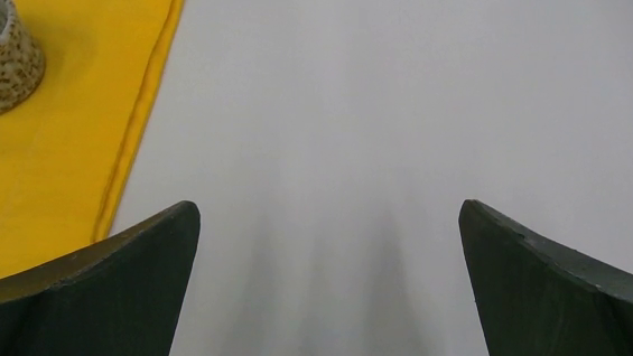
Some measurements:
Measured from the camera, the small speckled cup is twenty-three centimetres away.
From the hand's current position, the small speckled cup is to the left.
